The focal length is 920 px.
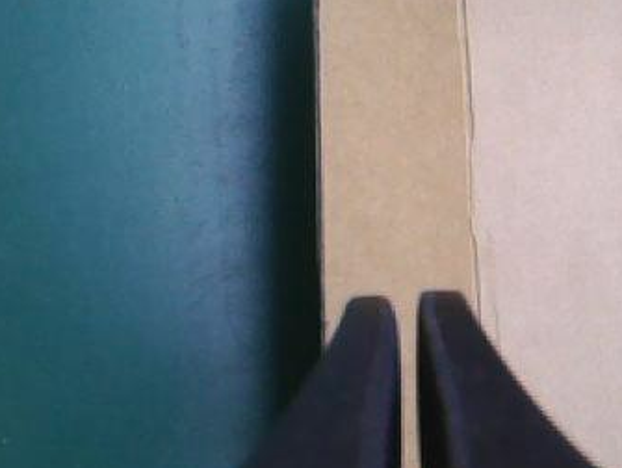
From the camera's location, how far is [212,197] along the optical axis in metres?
0.321

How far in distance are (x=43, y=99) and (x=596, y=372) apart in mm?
216

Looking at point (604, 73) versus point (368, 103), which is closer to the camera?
point (368, 103)

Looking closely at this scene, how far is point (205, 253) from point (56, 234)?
4.8 centimetres

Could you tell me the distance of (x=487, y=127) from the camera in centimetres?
33.8

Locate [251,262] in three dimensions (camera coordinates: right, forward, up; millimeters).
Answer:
(-20, 321, -10)

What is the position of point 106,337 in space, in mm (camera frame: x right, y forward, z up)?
(-65, 311, -32)

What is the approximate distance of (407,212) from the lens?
11.33 inches

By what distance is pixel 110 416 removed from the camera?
1.014ft

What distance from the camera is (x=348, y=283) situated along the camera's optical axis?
0.252 m

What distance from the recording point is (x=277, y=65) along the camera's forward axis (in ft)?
1.080

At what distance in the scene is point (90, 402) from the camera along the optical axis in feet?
1.013

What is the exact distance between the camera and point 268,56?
0.329 metres

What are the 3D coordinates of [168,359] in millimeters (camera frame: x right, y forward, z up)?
(-46, 313, -40)

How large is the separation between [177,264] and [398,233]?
8.0 centimetres

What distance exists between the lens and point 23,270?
0.310m

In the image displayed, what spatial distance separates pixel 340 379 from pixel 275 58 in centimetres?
24.6

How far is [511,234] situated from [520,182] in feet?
0.066

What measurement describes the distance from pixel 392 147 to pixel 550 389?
0.113 m
